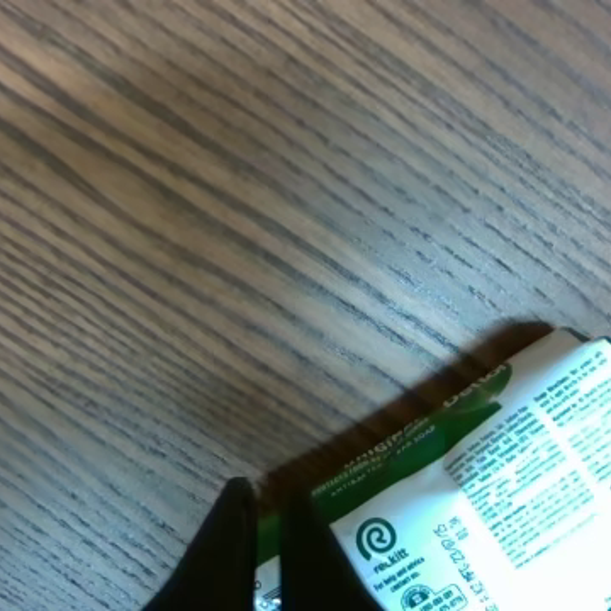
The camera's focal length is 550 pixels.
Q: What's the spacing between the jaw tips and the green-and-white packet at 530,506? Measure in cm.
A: 5.0
